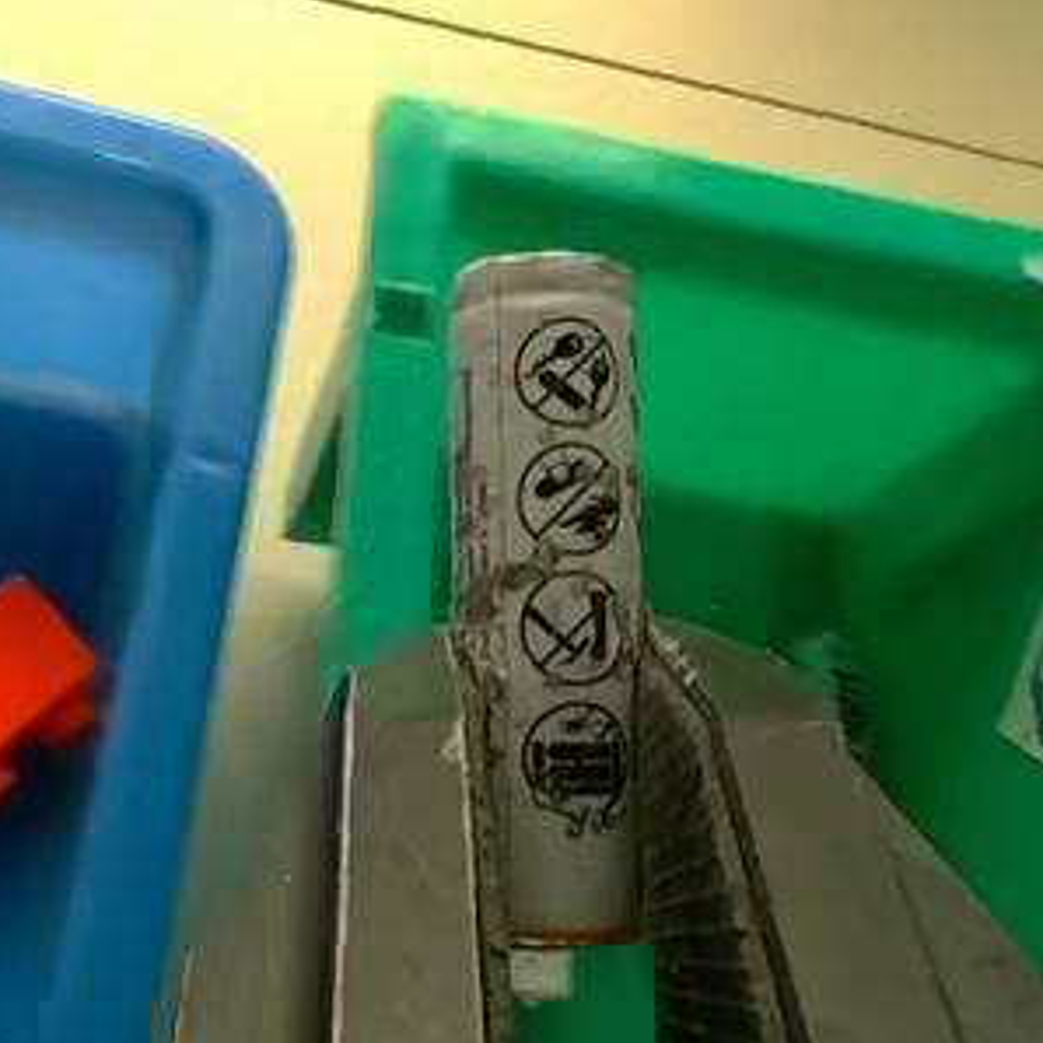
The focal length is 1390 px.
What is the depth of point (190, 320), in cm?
18.7
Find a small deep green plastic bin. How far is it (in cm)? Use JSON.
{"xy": [929, 428], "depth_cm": 22.6}
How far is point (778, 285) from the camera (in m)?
0.198
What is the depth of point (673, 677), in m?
0.086
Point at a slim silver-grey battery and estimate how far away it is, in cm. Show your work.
Location: (551, 631)
Endpoints: (547, 253), (547, 943)
Size in the image = 943 - 253 = 690 px
Real size ≈ 4.9 cm
Distance = focal length * real size / size in the image = 1390 * 4.9 / 690 = 9.9 cm
